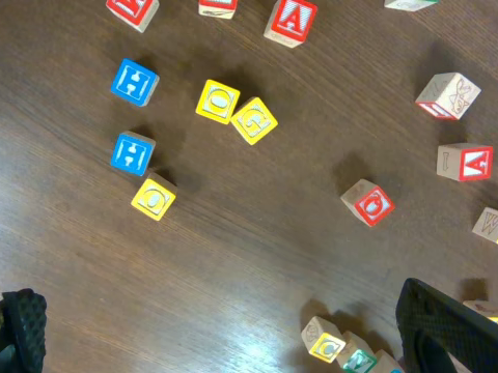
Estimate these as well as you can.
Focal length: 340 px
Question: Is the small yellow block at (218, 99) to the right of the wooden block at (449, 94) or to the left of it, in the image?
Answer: left

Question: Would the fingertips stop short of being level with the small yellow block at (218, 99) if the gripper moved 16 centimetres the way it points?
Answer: yes

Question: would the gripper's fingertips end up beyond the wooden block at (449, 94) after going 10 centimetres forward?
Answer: no

